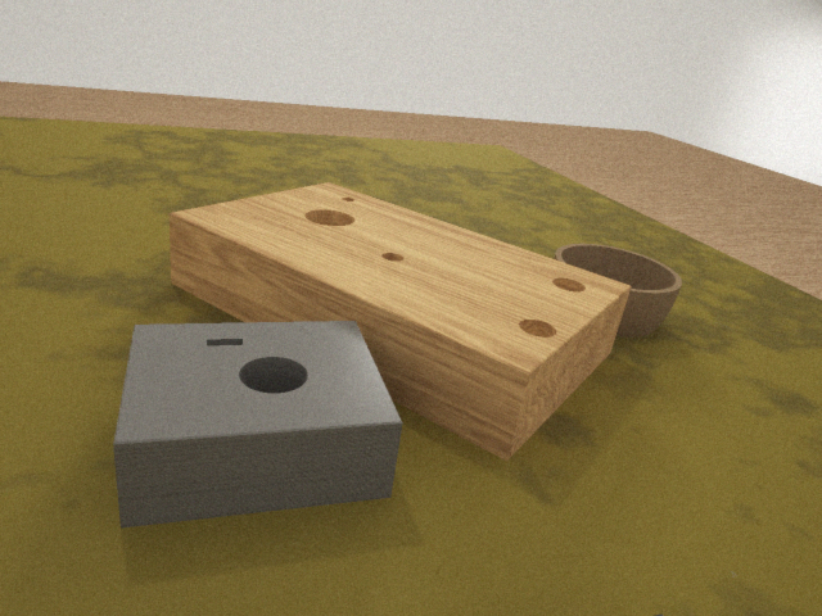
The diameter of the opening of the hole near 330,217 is 0.03 m.
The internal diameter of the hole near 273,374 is 0.02 m.
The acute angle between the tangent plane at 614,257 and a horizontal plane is 87°.
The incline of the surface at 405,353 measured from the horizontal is 90°.
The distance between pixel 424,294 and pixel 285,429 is 0.10 m.
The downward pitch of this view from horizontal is 26°.
